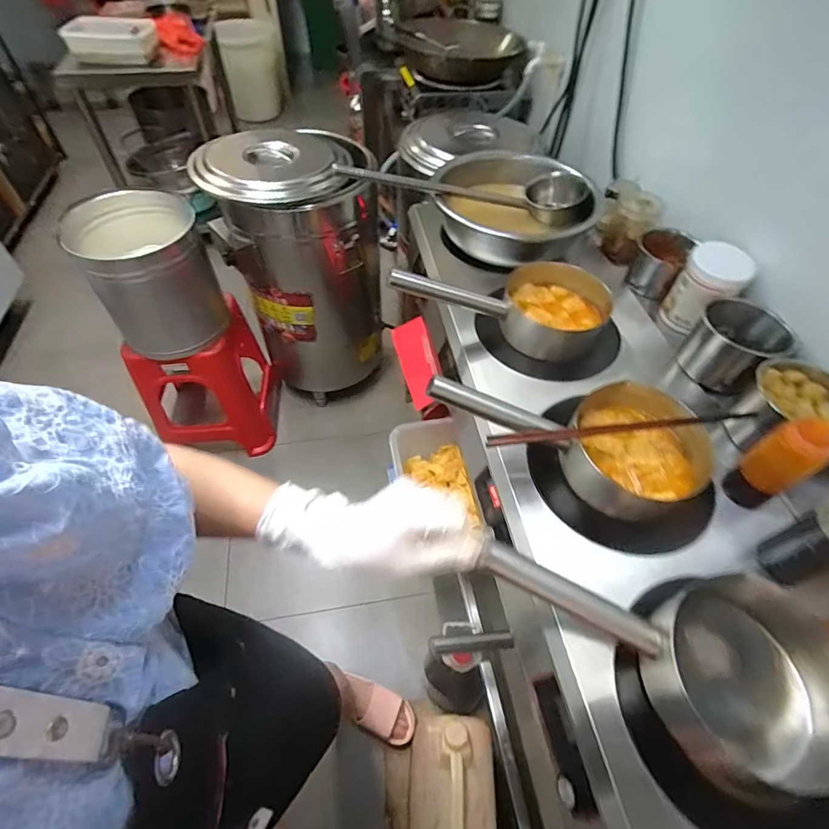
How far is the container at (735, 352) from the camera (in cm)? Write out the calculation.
Edge pixels: (762, 307), (705, 391)
Physical span ≈ 18.4 cm
Span in the image = sqrt((762 - 705)^2 + (391 - 307)^2) = 102 px
Focal length ≈ 450 px
Depth = focal length * physical span / span in the image = 450 * 18.4 / 102 = 81.2 cm
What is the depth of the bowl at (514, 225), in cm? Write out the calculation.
Edge pixels: (430, 198), (601, 198)
Physical span ≈ 40.4 cm
Span in the image = 601 - 430 = 171 px
Depth = focal length * physical span / span in the image = 450 * 40.4 / 171 = 106.3 cm
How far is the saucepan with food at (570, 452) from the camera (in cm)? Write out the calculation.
Edge pixels: (427, 393), (712, 447)
Physical span ≈ 43.5 cm
Span in the image = sqrt((712 - 427)^2 + (447 - 393)^2) = 290 px
Depth = focal length * physical span / span in the image = 450 * 43.5 / 290 = 67.5 cm
